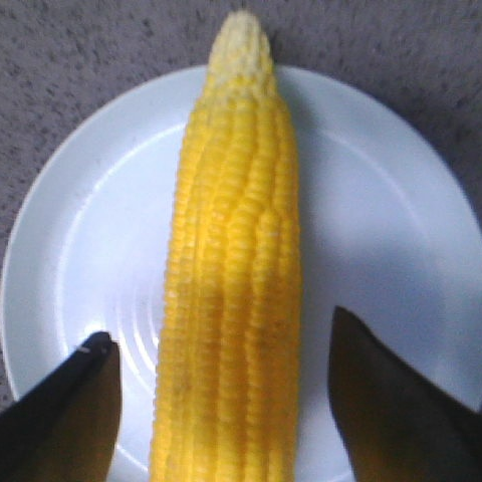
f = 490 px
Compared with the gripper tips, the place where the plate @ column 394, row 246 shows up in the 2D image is higher.
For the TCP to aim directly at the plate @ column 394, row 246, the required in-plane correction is 6.2 cm right and 0.0 cm up.
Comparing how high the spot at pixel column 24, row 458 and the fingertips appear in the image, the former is lower.
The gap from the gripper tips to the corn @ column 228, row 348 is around 3.3 cm.
